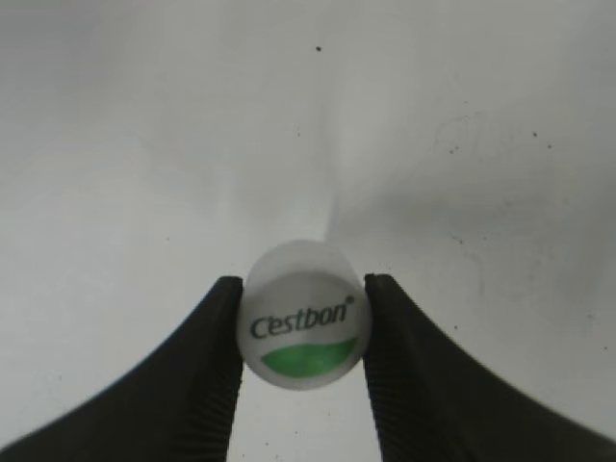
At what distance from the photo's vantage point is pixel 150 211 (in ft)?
0.472

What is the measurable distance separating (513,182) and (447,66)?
0.039 metres

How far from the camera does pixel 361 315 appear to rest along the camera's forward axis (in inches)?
3.98

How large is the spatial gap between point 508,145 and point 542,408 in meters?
0.089

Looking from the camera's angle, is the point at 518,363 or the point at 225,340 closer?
the point at 225,340

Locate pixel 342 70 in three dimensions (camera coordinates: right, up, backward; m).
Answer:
(0.009, 0.041, -0.136)

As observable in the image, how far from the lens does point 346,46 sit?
0.442 feet

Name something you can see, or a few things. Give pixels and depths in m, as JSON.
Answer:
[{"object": "small round white-and-green plastic cap", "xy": [304, 327], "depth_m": 0.099}]

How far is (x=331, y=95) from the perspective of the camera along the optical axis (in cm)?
13.7

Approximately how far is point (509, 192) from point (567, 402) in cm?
7.0

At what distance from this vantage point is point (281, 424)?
0.154 meters

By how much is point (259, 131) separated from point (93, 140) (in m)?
0.049

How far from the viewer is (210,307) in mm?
99

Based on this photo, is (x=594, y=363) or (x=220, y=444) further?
(x=594, y=363)

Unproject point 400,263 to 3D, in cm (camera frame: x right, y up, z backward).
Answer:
(2.8, -1.5, -14.4)

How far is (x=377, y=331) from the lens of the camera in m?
0.103

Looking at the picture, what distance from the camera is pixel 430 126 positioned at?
13.7cm
